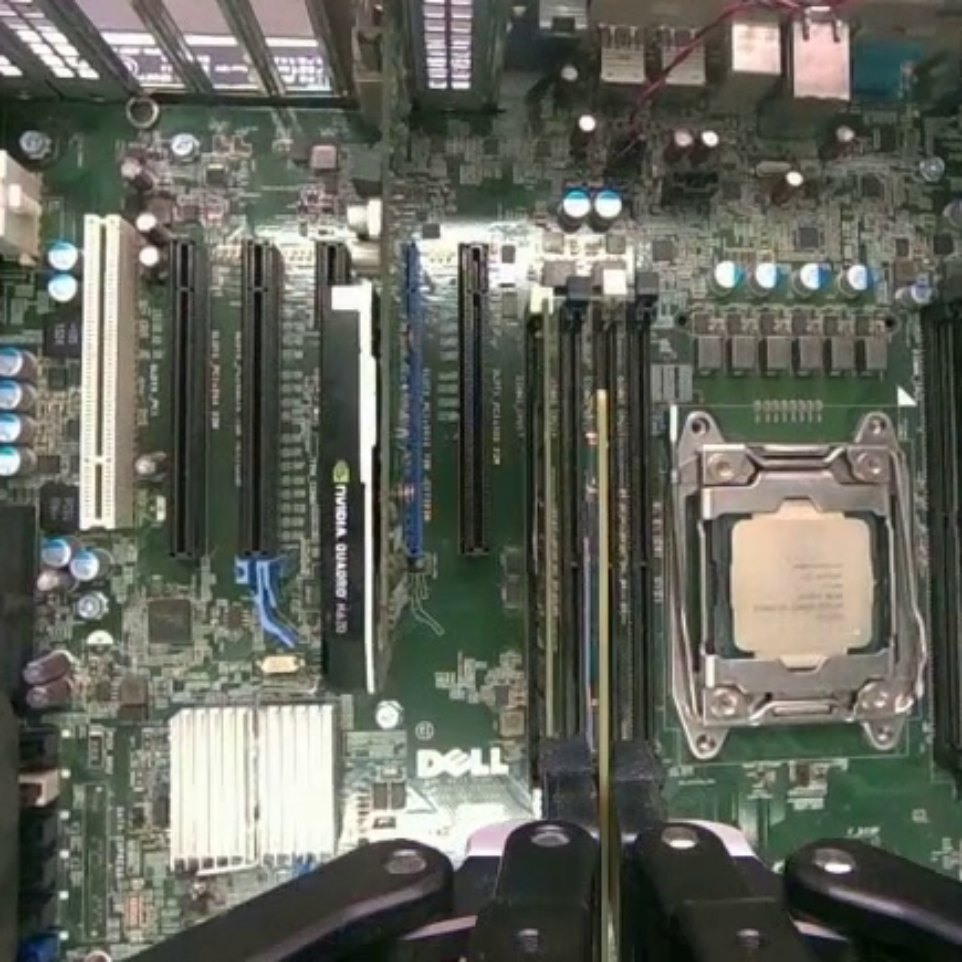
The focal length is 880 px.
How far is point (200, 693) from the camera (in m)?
0.248
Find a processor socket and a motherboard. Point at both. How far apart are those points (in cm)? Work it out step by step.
Processor socket: at (795, 609), depth ≈ 25.8 cm
Motherboard: at (450, 443), depth ≈ 25.8 cm
Gap in the image plane ≈ 11.3 cm
Depth gap = 25.8 - 25.8 = 0.0 cm
Straight-line distance = sqrt(gap in the image plane^2 + depth gap^2) = sqrt(11.3^2 + 0.0^2) = 11.3 cm
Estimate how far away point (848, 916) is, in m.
0.102
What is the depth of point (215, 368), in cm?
25.3
